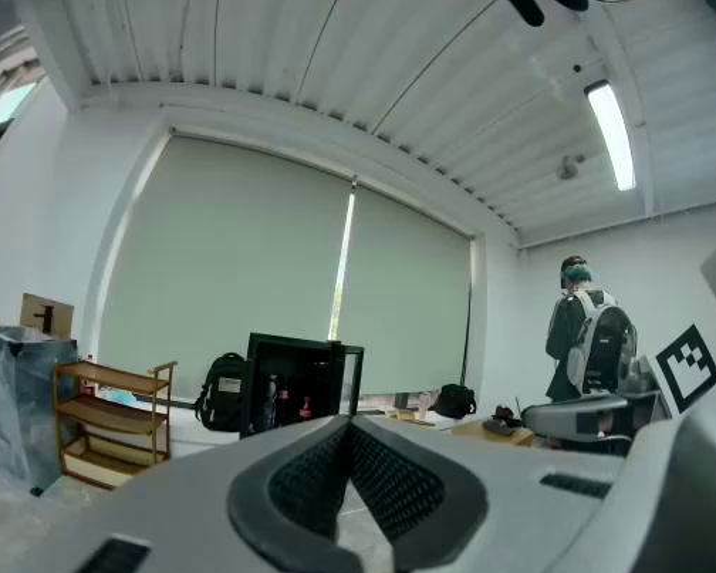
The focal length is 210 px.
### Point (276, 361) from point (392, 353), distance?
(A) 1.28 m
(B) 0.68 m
(A) 1.28 m

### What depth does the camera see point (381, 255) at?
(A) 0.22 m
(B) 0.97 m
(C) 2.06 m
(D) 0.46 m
(C) 2.06 m

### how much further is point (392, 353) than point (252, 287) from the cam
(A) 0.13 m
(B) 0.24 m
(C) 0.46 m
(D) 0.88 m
(C) 0.46 m

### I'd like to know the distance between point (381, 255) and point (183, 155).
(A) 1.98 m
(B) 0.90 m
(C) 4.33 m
(A) 1.98 m

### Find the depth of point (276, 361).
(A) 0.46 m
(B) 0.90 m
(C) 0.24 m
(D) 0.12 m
(B) 0.90 m

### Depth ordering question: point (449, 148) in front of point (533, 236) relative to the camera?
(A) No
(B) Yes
(B) Yes

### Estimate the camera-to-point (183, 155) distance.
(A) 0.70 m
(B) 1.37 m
(B) 1.37 m

